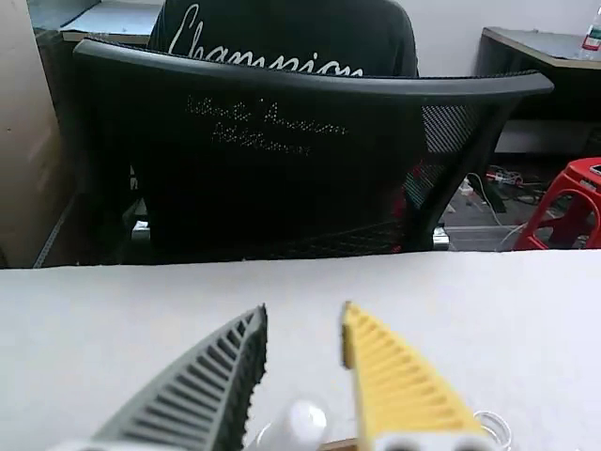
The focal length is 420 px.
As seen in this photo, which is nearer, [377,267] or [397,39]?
[377,267]

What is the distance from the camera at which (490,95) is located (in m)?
0.439

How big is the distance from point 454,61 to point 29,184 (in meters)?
2.121

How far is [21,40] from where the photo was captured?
1.186 meters

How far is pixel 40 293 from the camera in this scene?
379mm

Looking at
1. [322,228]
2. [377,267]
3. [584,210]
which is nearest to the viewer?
[377,267]

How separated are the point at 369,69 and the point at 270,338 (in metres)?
0.511

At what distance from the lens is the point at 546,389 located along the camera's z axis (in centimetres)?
34.6

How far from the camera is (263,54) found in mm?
697

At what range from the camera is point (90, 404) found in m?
0.297

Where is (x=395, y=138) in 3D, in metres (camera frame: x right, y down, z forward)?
(0.119, -0.111, 0.530)

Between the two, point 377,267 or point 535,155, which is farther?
point 535,155

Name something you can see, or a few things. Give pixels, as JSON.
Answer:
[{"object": "black mesh chair", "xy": [310, 140]}]

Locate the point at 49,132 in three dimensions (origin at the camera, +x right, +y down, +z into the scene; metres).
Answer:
(-0.805, -0.305, 1.363)

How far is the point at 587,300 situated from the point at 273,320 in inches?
12.90

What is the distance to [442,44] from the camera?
2278mm

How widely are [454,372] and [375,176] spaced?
301 mm

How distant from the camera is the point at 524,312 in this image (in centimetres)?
41.7
